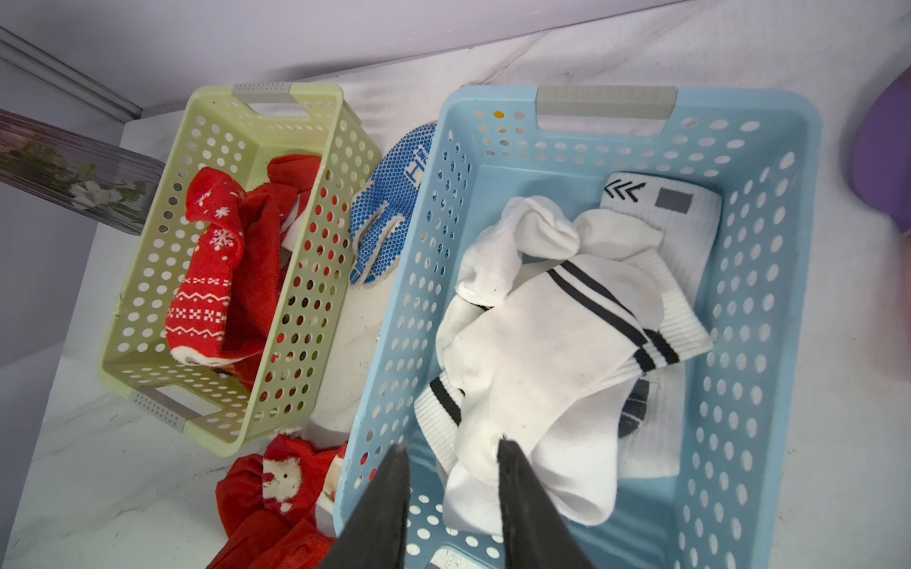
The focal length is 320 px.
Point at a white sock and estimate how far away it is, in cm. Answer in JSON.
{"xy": [533, 230], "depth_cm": 23.9}
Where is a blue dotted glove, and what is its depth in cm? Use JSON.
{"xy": [384, 202], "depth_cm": 32.4}
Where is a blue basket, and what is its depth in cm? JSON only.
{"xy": [697, 518], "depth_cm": 18.3}
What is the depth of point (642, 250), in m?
0.233
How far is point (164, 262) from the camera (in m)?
0.345
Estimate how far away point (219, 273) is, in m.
0.265
